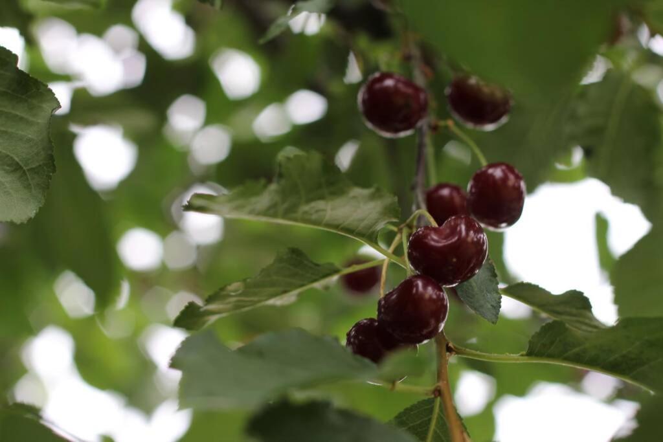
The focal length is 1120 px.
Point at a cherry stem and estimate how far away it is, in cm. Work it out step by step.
Pixel: (387, 263)
Edges: (380, 297), (401, 232)
Size in pixels = √((401 − 380)² + (297 − 232)²) = 68 px
True size ≈ 2.0 cm
Depth = focal length × true size / size in pixels = 1120 × 2.0 / 68 = 32.9 cm
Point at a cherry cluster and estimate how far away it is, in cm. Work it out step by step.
Pixel: (447, 209)
Edges: (411, 344), (461, 76)
Size in pixels = √((461 − 411)² + (344 − 76)²) = 273 px
True size ≈ 8.8 cm
Depth = focal length × true size / size in pixels = 1120 × 8.8 / 273 = 36.1 cm
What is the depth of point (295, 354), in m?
0.253
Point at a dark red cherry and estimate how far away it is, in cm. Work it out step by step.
Pixel: (449, 250)
Edges: (410, 259), (487, 242)
Size in pixels = √((487 − 410)² + (259 − 242)²) = 79 px
True size ≈ 2.2 cm
Depth = focal length × true size / size in pixels = 1120 × 2.2 / 79 = 31.2 cm
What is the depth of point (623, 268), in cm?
45.6
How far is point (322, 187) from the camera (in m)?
0.303
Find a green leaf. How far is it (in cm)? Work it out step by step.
Pixel: (307, 200)
Edges: (195, 194), (398, 208)
Size in pixels = √((398 − 195)² + (208 − 194)²) = 203 px
True size ≈ 5.5 cm
Depth = focal length × true size / size in pixels = 1120 × 5.5 / 203 = 30.3 cm
